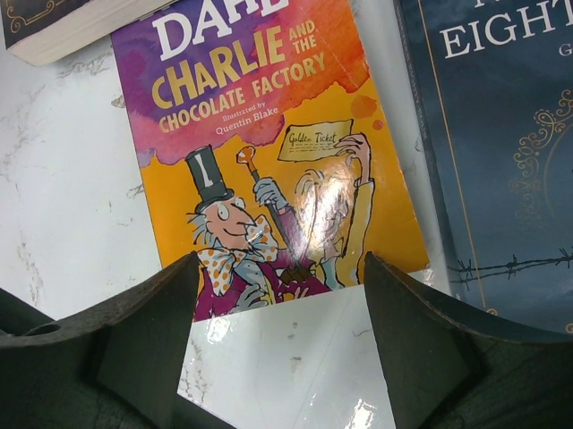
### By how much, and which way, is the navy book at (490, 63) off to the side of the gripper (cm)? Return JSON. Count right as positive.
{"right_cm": 9.1}

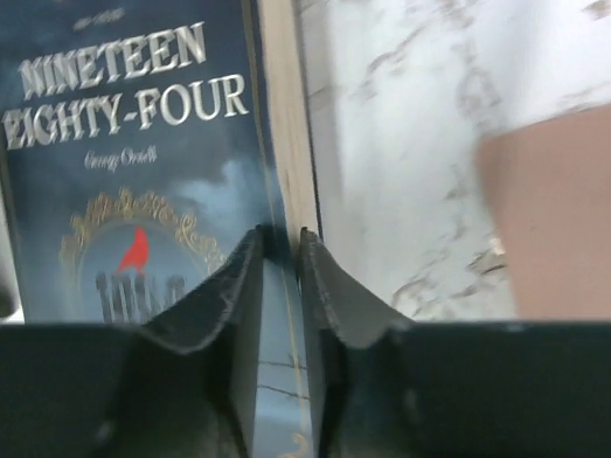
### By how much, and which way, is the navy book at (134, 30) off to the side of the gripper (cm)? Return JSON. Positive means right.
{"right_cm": -5.3}

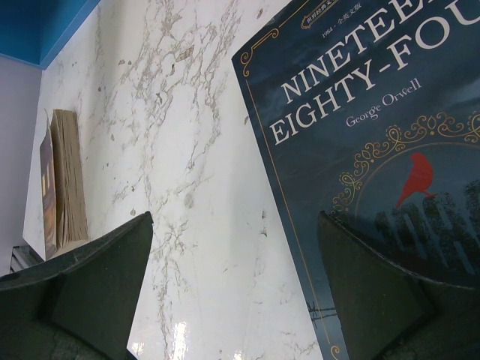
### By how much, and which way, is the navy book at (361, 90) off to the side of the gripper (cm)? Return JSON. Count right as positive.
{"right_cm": 6.3}

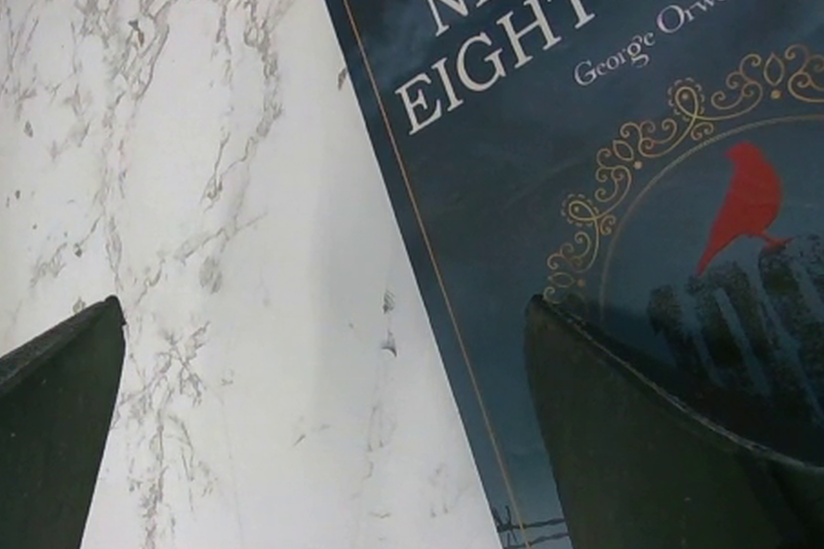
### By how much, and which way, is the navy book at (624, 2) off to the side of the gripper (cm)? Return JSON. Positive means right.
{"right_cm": 6.2}

